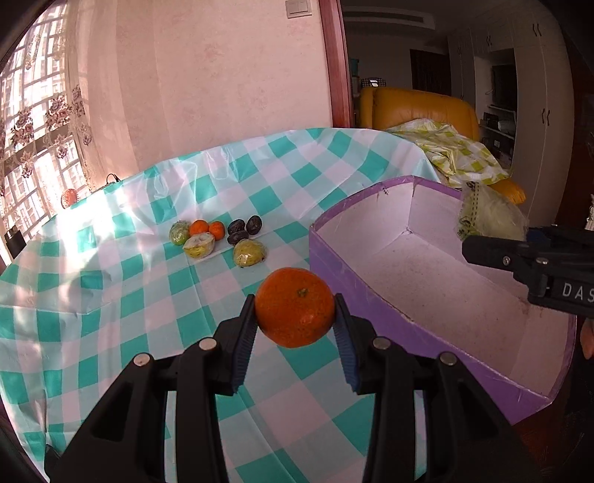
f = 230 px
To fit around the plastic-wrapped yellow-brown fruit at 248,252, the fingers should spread 5.6 centimeters.
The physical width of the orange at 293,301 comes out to 3.8 centimeters.
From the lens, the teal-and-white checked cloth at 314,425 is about 17.4 centimeters away.
